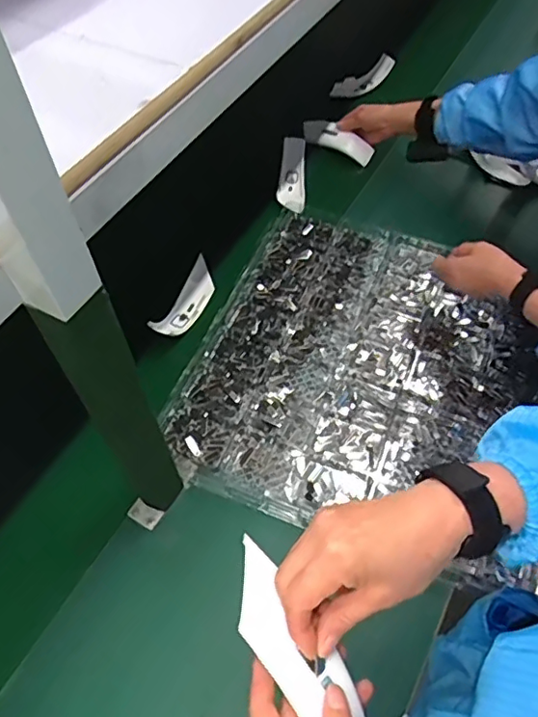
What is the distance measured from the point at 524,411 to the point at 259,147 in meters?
0.844

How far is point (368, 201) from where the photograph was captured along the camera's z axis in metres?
1.109

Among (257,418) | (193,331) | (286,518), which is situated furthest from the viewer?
(193,331)

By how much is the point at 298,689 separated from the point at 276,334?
54.9cm

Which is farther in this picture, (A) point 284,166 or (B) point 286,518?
(A) point 284,166

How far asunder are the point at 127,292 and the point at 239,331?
0.582ft

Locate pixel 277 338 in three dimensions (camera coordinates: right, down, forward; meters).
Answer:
(0.012, -0.030, 0.841)

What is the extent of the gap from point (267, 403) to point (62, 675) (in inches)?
15.75

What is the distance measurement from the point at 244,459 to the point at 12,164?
506mm

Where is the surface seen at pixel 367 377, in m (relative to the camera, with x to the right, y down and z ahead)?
(0.143, 0.027, 0.805)

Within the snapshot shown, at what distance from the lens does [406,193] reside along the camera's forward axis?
1.092m

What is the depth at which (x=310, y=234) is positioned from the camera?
37.74 inches

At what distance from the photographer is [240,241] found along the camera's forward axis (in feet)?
3.217

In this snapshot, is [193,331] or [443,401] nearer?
[443,401]

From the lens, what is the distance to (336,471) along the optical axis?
0.719 m

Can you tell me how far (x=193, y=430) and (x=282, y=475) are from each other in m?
0.134

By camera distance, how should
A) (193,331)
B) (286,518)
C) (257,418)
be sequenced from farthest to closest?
(193,331) > (257,418) > (286,518)

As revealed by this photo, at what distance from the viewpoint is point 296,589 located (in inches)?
13.29

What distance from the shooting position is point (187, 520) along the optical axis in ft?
2.289

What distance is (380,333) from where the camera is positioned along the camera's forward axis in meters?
0.850

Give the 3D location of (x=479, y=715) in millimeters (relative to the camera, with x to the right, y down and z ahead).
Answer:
(121, 206, 320)

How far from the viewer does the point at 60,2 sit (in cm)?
72.9

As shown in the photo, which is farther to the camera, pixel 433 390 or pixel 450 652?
pixel 433 390
